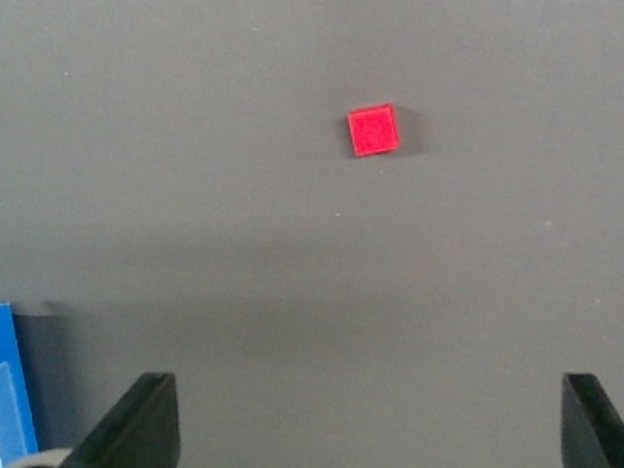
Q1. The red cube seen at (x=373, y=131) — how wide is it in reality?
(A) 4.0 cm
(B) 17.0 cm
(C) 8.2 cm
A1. (A)

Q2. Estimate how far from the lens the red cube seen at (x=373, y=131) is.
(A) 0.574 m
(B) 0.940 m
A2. (A)

